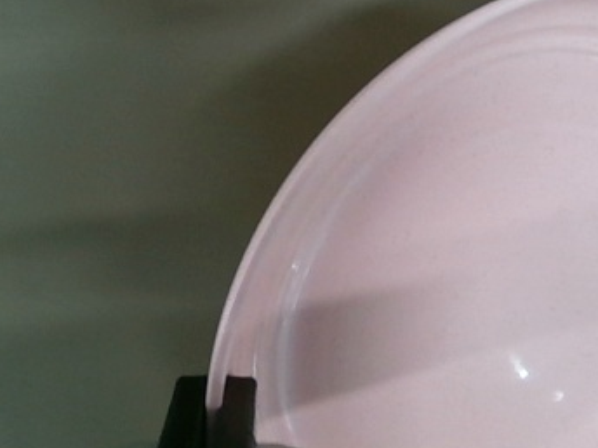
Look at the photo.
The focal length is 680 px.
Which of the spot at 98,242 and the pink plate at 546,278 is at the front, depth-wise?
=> pink plate at 546,278
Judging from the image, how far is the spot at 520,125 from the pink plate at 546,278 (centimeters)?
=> 4.7
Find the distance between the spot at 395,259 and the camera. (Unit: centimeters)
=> 17.1
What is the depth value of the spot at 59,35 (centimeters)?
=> 18.4
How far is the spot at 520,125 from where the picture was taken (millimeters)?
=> 158
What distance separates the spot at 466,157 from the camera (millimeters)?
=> 159
